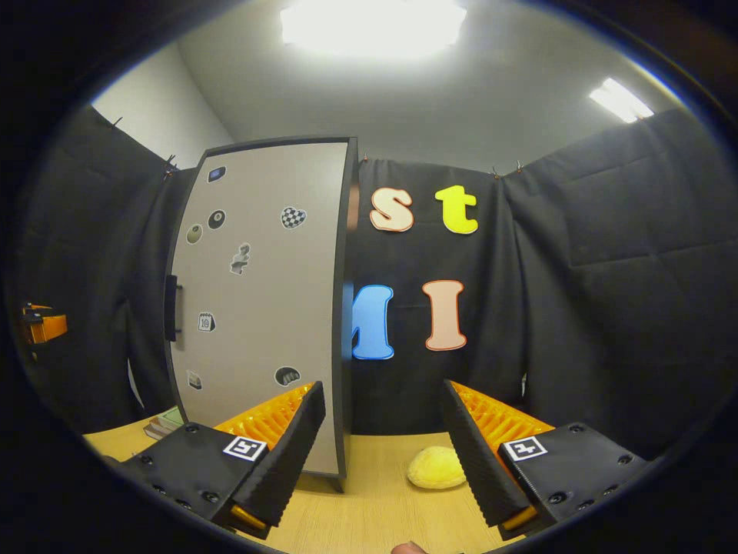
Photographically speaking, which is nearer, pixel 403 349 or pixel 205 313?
pixel 205 313

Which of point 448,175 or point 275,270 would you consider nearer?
point 275,270

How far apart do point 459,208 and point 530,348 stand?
2.553 ft

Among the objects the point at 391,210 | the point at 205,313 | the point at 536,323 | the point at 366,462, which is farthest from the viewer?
the point at 391,210

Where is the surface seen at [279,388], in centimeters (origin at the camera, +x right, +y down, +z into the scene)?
(-13.8, 18.8, 31.7)

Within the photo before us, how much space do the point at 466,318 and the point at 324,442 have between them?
76.5cm

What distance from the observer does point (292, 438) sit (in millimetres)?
82

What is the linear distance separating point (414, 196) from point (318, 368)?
3.276 ft

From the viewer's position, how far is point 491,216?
3.472ft

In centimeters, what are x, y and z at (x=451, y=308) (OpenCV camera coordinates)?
(32.3, 13.8, 91.2)

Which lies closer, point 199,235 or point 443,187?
point 199,235

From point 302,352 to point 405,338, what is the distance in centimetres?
60.2

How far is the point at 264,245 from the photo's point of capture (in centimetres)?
35.9

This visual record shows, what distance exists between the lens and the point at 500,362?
0.790 metres

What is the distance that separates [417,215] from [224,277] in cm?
89.4

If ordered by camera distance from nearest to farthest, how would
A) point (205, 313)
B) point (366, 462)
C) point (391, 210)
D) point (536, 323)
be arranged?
1. point (205, 313)
2. point (366, 462)
3. point (536, 323)
4. point (391, 210)

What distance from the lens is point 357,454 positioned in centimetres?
55.9

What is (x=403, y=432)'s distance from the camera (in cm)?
76.7

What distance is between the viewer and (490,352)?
821mm

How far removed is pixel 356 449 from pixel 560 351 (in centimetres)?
78.7

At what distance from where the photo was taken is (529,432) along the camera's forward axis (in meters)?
0.068

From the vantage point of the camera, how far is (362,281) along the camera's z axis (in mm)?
932

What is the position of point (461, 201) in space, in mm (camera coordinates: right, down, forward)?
(449, -421, 1090)
